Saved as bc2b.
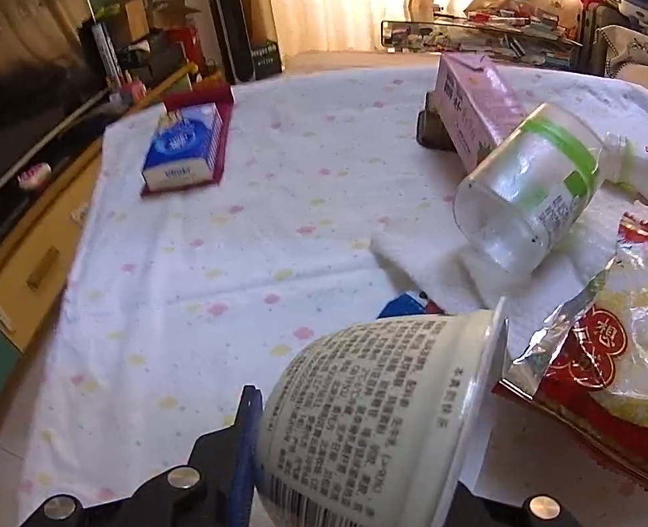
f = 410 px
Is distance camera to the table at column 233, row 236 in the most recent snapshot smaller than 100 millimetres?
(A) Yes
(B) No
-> B
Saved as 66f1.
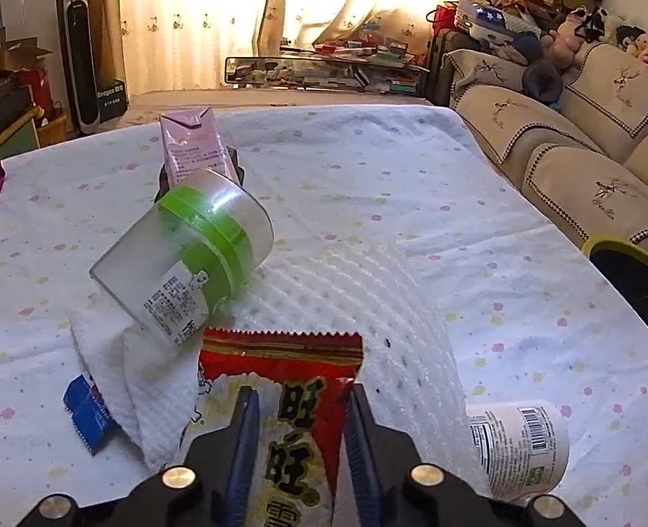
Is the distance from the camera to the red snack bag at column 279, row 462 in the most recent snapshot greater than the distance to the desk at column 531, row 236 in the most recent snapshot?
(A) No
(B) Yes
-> A
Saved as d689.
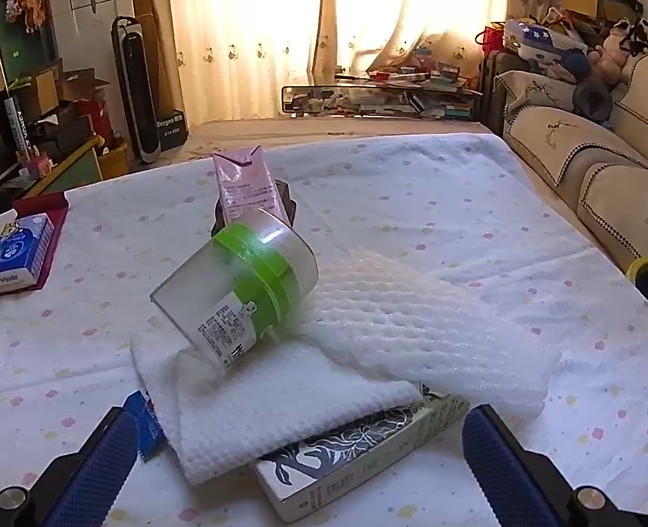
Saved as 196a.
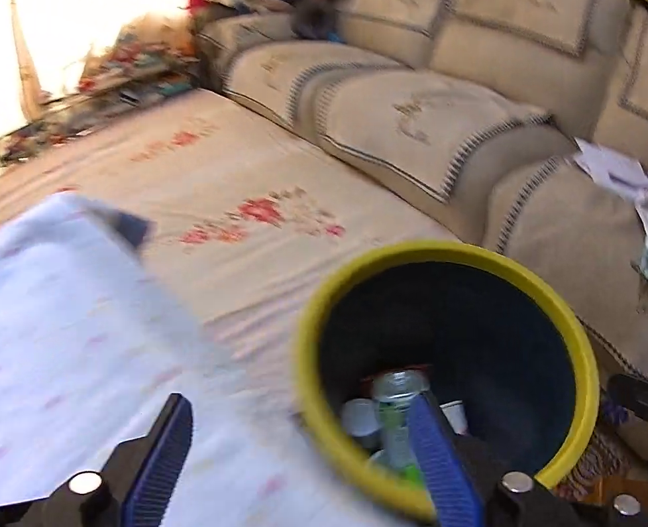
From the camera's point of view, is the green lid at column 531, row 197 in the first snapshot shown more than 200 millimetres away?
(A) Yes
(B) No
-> B
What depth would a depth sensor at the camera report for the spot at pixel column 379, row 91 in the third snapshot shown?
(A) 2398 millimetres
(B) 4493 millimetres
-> A
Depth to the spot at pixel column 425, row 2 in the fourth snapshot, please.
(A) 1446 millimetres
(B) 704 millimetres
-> A
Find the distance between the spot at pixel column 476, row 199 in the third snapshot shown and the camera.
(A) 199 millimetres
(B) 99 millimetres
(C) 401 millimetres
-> C
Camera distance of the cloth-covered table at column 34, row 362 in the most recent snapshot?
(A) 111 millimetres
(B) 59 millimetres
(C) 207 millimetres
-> C
